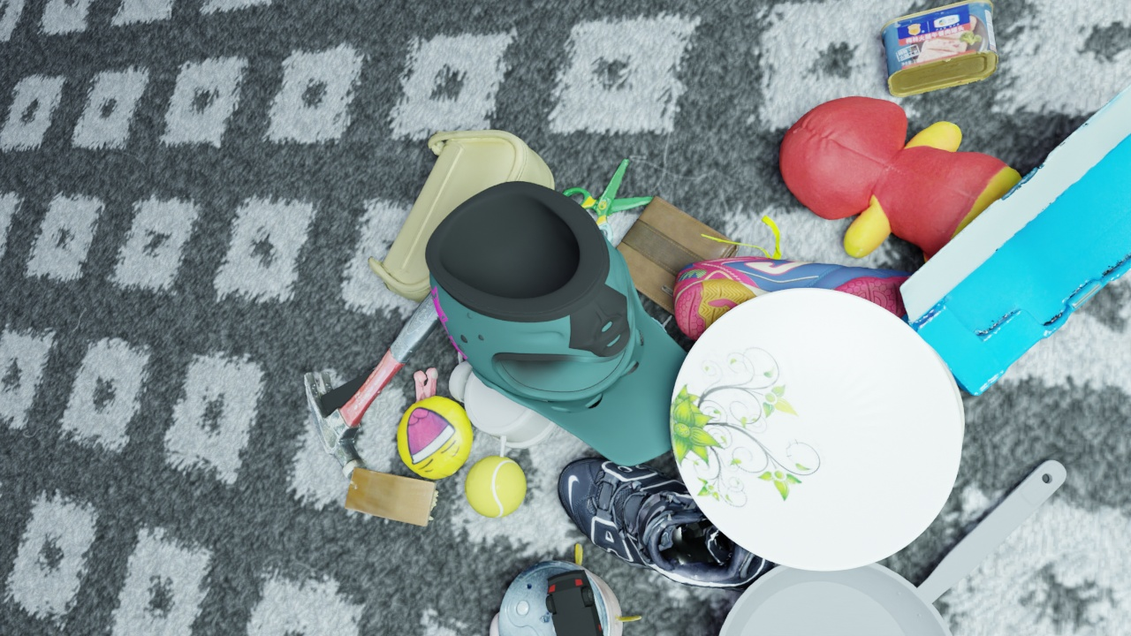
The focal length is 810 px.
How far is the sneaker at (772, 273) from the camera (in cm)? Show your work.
Edges: (673, 301), (908, 273)
Actual span across the view ≈ 22.1 cm
Apparent span = sqrt((908 - 673)^2 + (301 - 273)^2) = 237 px
Depth = focal length * actual span / apparent span = 810 * 22.1 / 237 = 75.5 cm
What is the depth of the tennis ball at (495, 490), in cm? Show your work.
Edges: (464, 486), (526, 486)
Actual span across the view ≈ 6.6 cm
Apparent span = 526 - 464 = 62 px
Depth = focal length * actual span / apparent span = 810 * 6.6 / 62 = 86.2 cm
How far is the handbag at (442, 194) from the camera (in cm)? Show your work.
Edges: (369, 267), (521, 139)
Actual span across the view ≈ 23.8 cm
Apparent span = sqrt((521 - 369)^2 + (267 - 139)^2) = 199 px
Depth = focal length * actual span / apparent span = 810 * 23.8 / 199 = 96.9 cm
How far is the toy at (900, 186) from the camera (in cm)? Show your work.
Edges: (811, 109), (941, 248)
Actual span across the view ≈ 17.7 cm
Apparent span = sqrt((941 - 811)^2 + (248 - 109)^2) = 190 px
Depth = focal length * actual span / apparent span = 810 * 17.7 / 190 = 75.5 cm
